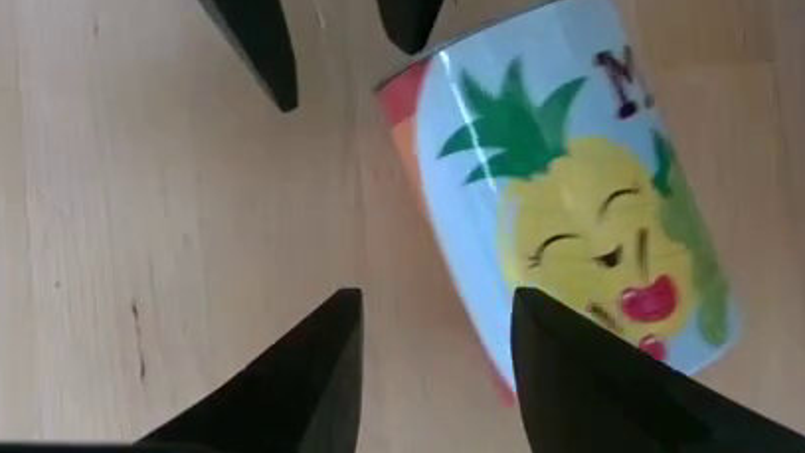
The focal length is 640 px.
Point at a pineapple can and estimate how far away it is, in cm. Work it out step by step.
Pixel: (531, 135)
Edge pixels: (445, 259), (677, 163)
Size in the image = sqrt((677 - 445)**2 + (259 - 163)**2) = 251 px
Physical size ~ 5.7 cm
Distance = focal length * physical size / size in the image = 640 * 5.7 / 251 = 14.5 cm
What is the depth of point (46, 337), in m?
0.175
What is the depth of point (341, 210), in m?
0.190
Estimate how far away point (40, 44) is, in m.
0.181
